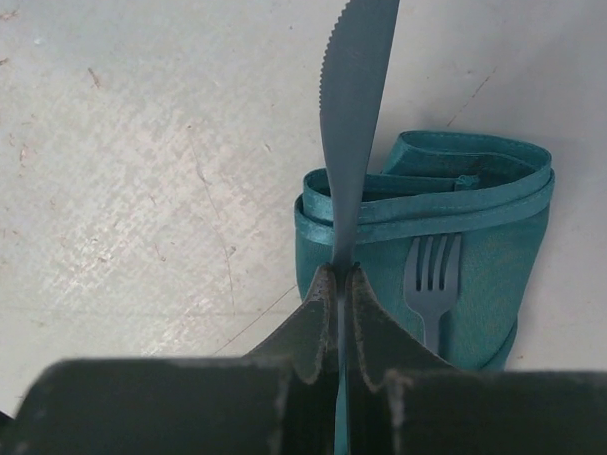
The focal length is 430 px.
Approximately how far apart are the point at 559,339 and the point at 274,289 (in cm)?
13.8

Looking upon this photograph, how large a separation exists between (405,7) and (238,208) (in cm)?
10.4

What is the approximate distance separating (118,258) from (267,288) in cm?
7.5

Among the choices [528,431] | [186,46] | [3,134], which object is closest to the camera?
[528,431]

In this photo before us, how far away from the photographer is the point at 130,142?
0.617ft

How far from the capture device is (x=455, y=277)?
170 mm

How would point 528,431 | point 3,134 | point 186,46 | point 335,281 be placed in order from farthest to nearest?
1. point 3,134
2. point 186,46
3. point 335,281
4. point 528,431

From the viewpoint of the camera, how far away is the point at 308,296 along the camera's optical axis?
4.47 inches

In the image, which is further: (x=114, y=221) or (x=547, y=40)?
(x=114, y=221)

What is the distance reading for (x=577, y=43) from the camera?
13.5 cm

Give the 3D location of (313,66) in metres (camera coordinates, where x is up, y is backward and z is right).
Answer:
(0.059, -0.157, 0.004)

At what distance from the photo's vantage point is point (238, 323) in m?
0.23

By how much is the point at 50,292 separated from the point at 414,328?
0.19m

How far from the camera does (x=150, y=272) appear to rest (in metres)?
0.22

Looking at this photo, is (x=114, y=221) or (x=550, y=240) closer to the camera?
(x=550, y=240)

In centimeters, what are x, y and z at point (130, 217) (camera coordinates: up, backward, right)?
(0.5, -20.7, -7.9)

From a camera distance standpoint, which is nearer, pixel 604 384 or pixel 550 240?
pixel 604 384

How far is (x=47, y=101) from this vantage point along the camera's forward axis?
0.612 feet

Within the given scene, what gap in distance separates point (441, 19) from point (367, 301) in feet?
0.33

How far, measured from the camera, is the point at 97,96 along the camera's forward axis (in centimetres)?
18.1

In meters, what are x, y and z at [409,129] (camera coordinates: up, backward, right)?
(0.037, -0.160, 0.040)

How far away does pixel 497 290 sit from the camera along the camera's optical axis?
0.17 m

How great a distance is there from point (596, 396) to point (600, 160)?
0.16 meters
